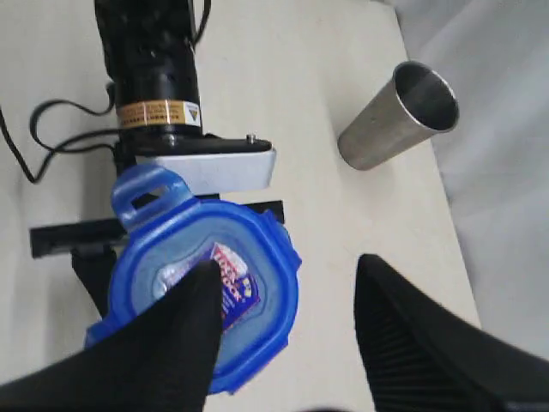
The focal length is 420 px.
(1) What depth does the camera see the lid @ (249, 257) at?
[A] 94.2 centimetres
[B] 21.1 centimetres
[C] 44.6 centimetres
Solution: [B]
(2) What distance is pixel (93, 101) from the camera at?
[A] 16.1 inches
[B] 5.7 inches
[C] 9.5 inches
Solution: [A]
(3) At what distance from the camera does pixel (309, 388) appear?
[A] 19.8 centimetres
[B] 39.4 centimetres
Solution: [B]
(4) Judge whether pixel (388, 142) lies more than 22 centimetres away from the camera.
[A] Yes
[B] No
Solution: [A]
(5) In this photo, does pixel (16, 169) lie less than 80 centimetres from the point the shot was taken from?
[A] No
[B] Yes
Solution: [B]
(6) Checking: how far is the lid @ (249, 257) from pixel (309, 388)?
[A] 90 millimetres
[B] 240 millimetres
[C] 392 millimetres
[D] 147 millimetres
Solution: [B]
